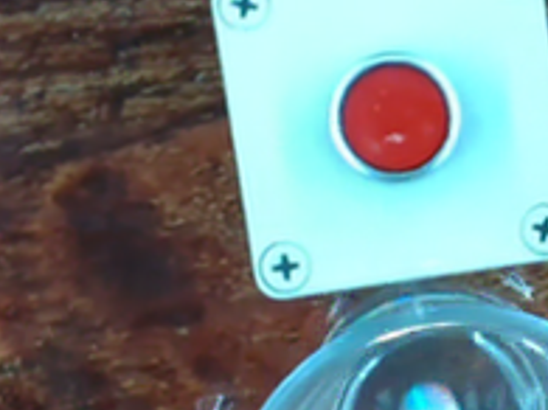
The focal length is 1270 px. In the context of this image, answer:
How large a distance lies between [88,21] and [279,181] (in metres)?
0.114

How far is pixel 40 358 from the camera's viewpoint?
383 mm

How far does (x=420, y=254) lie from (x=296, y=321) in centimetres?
9.6

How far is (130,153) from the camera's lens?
37.7cm

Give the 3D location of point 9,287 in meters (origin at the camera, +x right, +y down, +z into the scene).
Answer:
(-0.075, 0.024, 0.383)

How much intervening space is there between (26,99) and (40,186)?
2.5 centimetres

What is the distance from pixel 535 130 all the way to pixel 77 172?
0.150m

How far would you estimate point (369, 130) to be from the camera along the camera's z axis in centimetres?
27.3

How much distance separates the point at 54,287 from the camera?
0.381 metres

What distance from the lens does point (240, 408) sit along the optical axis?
378 mm

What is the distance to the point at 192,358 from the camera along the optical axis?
1.242ft

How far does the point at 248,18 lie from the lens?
28.7 cm

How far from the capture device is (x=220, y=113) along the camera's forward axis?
0.374 meters

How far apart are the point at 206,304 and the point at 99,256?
0.110 ft

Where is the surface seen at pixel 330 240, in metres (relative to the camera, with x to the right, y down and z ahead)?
(0.013, 0.008, 0.287)

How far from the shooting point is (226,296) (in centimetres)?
37.7

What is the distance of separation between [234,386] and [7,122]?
10.0 cm

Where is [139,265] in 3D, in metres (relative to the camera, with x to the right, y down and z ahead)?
(-0.039, 0.018, 0.379)
